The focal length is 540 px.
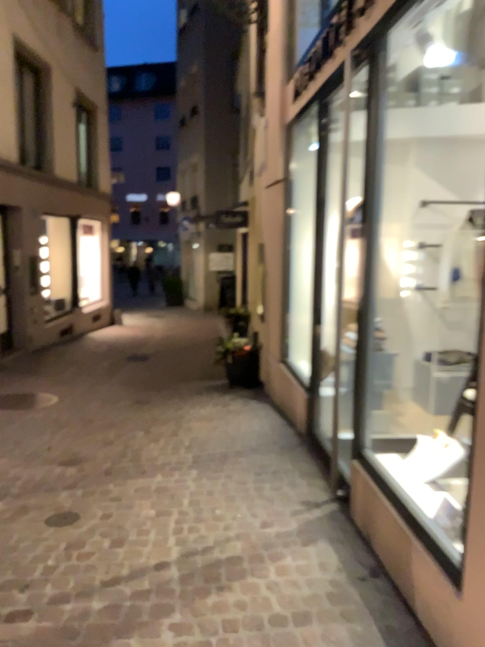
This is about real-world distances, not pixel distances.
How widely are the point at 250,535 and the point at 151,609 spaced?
0.70 m

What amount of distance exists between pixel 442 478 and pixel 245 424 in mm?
2047

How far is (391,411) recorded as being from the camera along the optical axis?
4824 millimetres

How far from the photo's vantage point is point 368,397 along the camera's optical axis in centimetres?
303

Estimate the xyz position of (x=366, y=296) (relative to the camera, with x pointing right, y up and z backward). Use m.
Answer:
(0.65, 0.11, -2.81)

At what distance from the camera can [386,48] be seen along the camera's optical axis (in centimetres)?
257

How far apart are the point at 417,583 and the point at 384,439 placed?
208 centimetres

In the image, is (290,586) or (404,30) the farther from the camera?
(404,30)

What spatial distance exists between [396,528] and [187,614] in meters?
0.93

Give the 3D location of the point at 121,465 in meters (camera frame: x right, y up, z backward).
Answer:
(-0.82, -1.01, -3.69)

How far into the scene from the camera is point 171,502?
10.1ft

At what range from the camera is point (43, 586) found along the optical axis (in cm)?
231

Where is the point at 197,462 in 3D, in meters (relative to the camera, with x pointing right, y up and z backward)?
(-0.30, -1.00, -3.70)

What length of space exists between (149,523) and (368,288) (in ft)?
5.54

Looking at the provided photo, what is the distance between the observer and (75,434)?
173 inches

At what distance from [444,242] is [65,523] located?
3.71m

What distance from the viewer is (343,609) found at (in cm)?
213

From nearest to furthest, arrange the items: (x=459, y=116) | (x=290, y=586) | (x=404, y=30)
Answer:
(x=290, y=586), (x=404, y=30), (x=459, y=116)

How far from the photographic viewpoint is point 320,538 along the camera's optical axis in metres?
2.69

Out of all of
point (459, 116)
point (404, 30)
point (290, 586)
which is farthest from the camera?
point (459, 116)

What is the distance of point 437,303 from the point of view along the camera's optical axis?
4816 millimetres

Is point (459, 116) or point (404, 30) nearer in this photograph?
point (404, 30)
